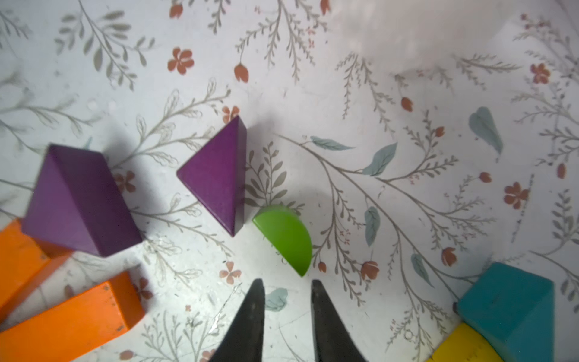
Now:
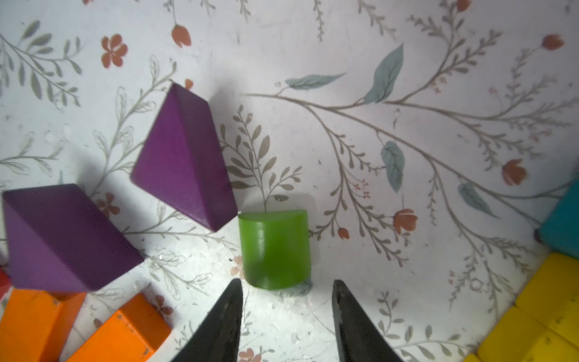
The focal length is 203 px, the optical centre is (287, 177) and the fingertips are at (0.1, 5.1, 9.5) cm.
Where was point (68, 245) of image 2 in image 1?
[88, 208]
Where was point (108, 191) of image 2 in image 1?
[131, 169]
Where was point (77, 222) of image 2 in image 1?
[98, 190]
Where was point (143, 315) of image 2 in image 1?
[126, 293]
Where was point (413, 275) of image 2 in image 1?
[366, 316]
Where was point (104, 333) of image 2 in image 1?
[83, 300]
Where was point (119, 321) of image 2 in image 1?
[104, 292]
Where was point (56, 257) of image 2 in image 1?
[77, 217]
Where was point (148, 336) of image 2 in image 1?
[126, 314]
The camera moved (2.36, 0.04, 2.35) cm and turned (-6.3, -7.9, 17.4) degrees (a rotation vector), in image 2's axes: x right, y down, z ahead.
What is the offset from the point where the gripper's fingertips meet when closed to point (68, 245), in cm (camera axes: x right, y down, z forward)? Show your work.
Same point in image 1: (88, 208)
Lens distortion: small
Without the rotation = (88, 208) rotated by (6.3, 7.9, -17.4) degrees = (152, 230)
Parallax in x = 152 - 68 = 84 px
Pixels from centre = 152 - 287 = -135 px
Depth = (focal length * move right - pixels from centre * move ahead) / parallax = (203 * 2.36 - (-135) * 2.35) / 84 = (479.08 - (-317.25)) / 84 = 796.33 / 84 = 9.5 cm
Right of the camera ~ -10.3 cm
Down from the camera ~ 3.0 cm
Offset = (right, down, depth) - fingertips = (-10.3, 3.0, 9.5) - (0.1, 5.1, 9.5) = (-10.4, -2.1, 0.0) cm
Would the fingertips close on that exact spot? no
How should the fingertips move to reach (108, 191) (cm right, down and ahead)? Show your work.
Same point in image 1: (131, 169)
Lens distortion: small
Without the rotation = (131, 169) rotated by (6.3, 7.9, -17.4) degrees = (172, 188)
Parallax in x = 172 - 108 = 64 px
Pixels from centre = 172 - 287 = -115 px
Depth = (focal length * move right - pixels from centre * move ahead) / parallax = (203 * 2.36 - (-115) * 2.35) / 64 = (479.08 - (-270.25)) / 64 = 749.33 / 64 = 11.7 cm
Right of the camera = (x - centre x) * depth / focal length = (108 - 287) * 11.7 / 203 = -10.3 cm
Down from the camera = (y - centre y) * depth / focal length = (191 - 177) * 11.7 / 203 = 0.8 cm
Offset = (right, down, depth) - fingertips = (-10.3, 0.8, 11.7) - (0.1, 5.1, 9.5) = (-10.4, -4.3, 2.2) cm
Would the fingertips close on that exact spot? no
